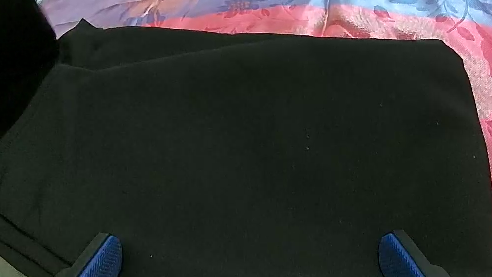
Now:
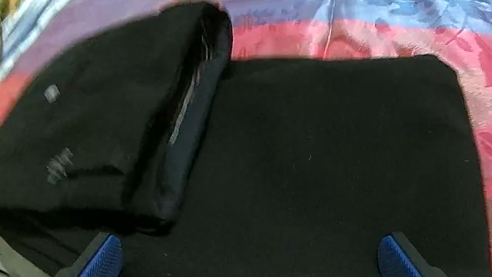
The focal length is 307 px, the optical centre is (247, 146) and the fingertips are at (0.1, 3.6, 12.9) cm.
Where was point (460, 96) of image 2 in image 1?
[465, 81]
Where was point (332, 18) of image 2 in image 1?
[329, 4]
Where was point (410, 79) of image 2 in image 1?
[411, 70]
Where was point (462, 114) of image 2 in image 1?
[466, 103]
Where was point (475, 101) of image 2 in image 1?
[480, 89]
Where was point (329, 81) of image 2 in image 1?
[328, 74]
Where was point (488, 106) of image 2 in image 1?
out of view
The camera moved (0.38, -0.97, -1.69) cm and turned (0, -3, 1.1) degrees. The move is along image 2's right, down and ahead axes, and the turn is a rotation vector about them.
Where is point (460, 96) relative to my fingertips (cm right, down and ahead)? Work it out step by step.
Match in image 1: (465, 81)
Lens distortion: too large to triangulate
Depth ~ 15.1 cm
Right of the camera ~ 12.9 cm
Down from the camera ~ -3.1 cm
From the fingertips = (right, down, depth) - fingertips = (12.9, -3.1, 15.1) - (0.1, 3.6, 12.9) = (12.8, -6.7, 2.2) cm
If I closed now, would that point be between the fingertips? no
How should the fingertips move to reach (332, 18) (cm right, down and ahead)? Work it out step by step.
Match in image 1: (329, 4)
Lens distortion: too large to triangulate
Depth ~ 25.2 cm
Right of the camera ~ 7.7 cm
Down from the camera ~ -11.6 cm
From the fingertips = (right, down, depth) - fingertips = (7.7, -11.6, 25.2) - (0.1, 3.6, 12.9) = (7.6, -15.2, 12.3) cm
If I closed now, would that point be between the fingertips? no
